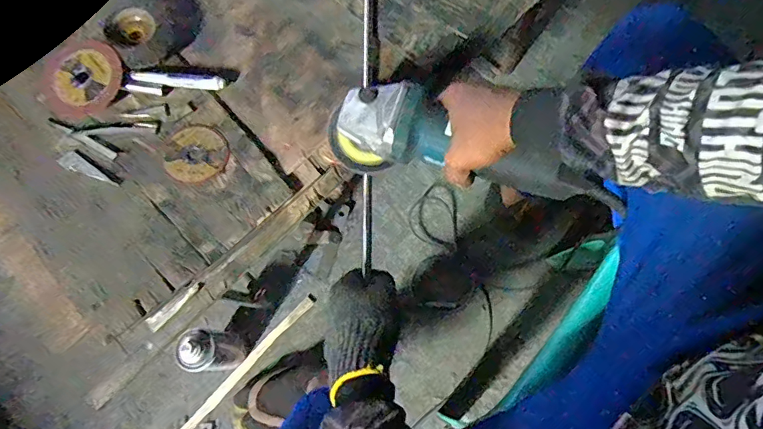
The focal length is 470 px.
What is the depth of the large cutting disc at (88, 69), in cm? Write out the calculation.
Edges: (40, 79), (123, 79)
Real span ≈ 9.2 cm
Span in pixels = 123 − 40 = 83 px
Distance = focal length × real span ÷ span in pixels = 470 × 9.2 ÷ 83 = 52.1 cm
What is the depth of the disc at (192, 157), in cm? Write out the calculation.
Edges: (164, 157), (230, 157)
Real span ≈ 7.3 cm
Span in pixels = 230 − 164 = 66 px
Distance = focal length × real span ÷ span in pixels = 470 × 7.3 ÷ 66 = 52.0 cm
